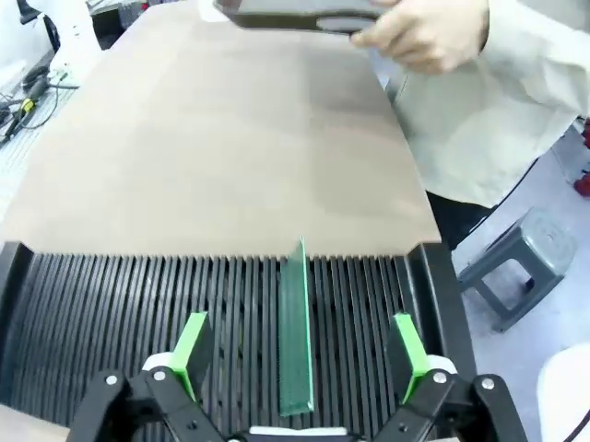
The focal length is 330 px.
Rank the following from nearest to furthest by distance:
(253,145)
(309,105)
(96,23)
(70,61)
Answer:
(253,145) → (309,105) → (70,61) → (96,23)

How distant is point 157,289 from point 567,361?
18.26 inches

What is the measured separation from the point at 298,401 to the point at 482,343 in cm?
126.4

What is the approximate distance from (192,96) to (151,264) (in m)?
0.32

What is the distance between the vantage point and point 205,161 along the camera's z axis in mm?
408

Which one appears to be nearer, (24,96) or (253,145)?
(253,145)

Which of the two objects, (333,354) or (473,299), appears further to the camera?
(473,299)

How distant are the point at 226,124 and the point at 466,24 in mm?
339

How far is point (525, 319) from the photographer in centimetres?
119.5

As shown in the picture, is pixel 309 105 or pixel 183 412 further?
pixel 309 105

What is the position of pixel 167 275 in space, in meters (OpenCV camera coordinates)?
(-0.122, 0.042, 0.297)

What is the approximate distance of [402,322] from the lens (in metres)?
0.12

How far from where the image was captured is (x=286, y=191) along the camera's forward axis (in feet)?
1.26

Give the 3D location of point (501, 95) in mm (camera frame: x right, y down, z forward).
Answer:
(273, -179, 348)

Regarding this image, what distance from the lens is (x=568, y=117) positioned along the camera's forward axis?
0.32 metres

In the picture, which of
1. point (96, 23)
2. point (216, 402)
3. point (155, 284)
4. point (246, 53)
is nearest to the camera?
point (216, 402)

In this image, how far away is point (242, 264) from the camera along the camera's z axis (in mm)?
310

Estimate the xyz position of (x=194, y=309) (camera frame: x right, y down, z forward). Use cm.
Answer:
(-8.9, 7.0, 28.1)

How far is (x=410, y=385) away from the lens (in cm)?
9.7

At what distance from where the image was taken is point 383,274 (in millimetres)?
308

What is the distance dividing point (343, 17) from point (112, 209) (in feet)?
1.10

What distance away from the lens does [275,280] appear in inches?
11.82

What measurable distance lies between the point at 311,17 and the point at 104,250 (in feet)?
1.06
